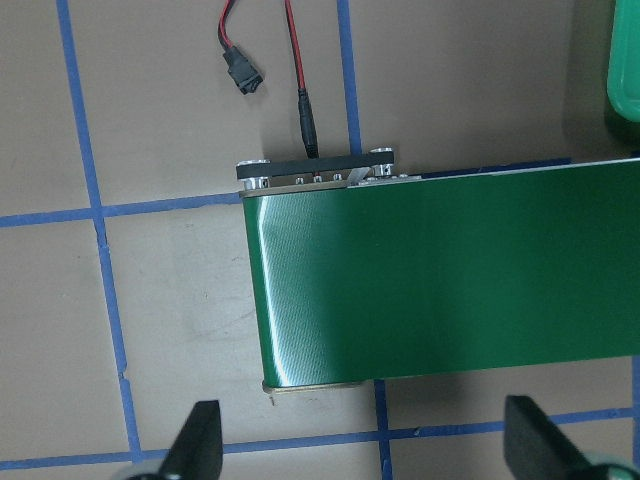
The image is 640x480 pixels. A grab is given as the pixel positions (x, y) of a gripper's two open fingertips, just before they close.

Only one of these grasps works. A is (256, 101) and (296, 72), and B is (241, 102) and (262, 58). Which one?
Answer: B

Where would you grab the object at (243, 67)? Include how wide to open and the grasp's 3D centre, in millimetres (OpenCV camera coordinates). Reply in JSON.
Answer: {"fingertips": [[222, 84], [262, 56]], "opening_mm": 42, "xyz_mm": [-69, -147, 397]}

